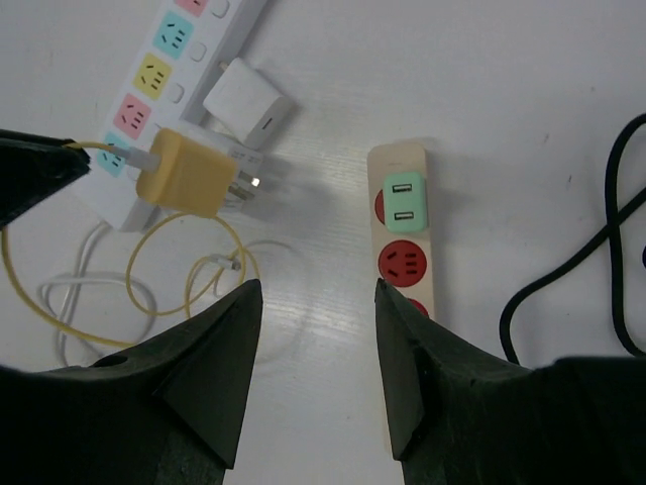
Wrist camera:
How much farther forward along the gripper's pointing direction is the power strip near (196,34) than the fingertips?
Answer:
That'd be 28 cm.
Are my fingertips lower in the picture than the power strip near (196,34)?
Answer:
Yes.
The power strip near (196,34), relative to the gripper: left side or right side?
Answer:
From what I can see, left.
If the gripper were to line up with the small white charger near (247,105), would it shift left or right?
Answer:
For the small white charger near (247,105), it's left.
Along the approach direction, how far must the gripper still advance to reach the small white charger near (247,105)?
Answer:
Roughly 22 cm ahead of the tips.
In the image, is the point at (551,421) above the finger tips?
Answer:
No.
